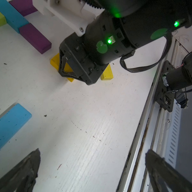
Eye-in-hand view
Query: Still short of the teal block at (10, 15) after the jaws advance 45 centimeters straight ahead? Reply YES or NO.
Result: NO
Query: quick check: the teal block at (10, 15) left or right of the tool tip
Reply in plain English.
Result: The teal block at (10, 15) is positioned to the gripper's left.
Query: Give the vertical distance between the gripper's pointing direction and the teal block at (10, 15) in the hand-mounted camera view. Reply in plain English.
Result: From the hand camera's perspective, the teal block at (10, 15) is offset from the gripper centerline by 12.4 centimeters up.
